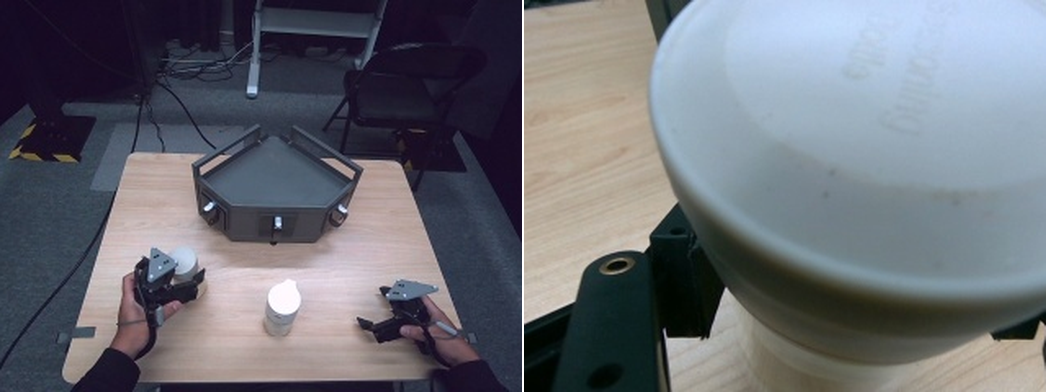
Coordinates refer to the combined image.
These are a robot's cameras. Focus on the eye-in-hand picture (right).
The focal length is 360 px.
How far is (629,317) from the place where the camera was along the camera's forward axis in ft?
0.208

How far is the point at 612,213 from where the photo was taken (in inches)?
7.72

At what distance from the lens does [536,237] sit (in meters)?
0.184

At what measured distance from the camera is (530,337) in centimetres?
7.3

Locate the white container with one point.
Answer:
[903, 164]

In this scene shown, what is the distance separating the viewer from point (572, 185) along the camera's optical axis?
0.678 ft

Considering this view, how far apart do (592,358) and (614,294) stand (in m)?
0.014

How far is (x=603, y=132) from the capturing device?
23.7 centimetres

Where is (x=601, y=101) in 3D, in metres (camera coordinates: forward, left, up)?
(0.257, 0.129, 0.066)

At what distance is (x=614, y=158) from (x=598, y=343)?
0.186 m

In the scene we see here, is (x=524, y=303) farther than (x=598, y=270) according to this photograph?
Yes

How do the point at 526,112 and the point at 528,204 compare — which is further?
the point at 526,112

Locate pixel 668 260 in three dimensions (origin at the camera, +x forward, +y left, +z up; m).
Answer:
(0.083, 0.026, -0.015)

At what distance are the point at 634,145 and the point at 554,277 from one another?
0.093 meters

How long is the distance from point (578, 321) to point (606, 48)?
30.1 cm

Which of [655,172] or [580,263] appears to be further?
[655,172]

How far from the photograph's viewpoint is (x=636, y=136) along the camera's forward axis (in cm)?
23.7

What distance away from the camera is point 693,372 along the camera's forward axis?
145 mm
